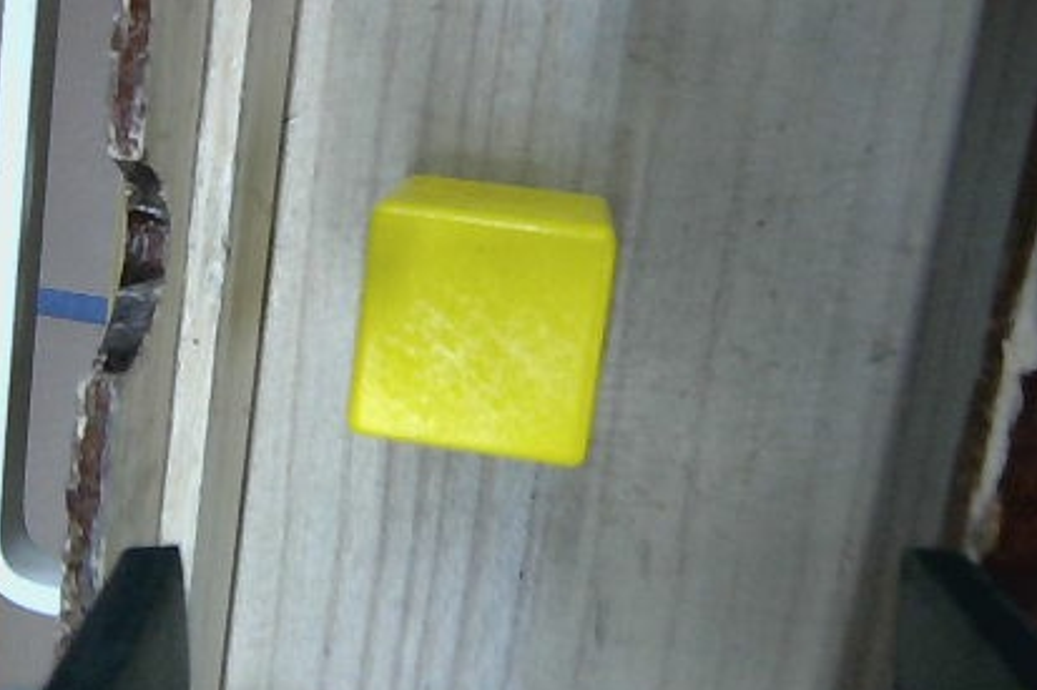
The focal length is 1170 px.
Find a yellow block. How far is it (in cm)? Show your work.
Position in the image: (490, 279)
Edge pixels: (363, 304), (602, 334)
Size in the image = √((602 - 363)² + (334 - 304)²) = 241 px
Physical size ≈ 4.7 cm
Distance from the camera = focal length · physical size / size in the image = 1170 · 4.7 / 241 = 22.8 cm
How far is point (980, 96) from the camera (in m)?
0.259
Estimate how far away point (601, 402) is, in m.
0.278
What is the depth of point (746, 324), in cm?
27.1
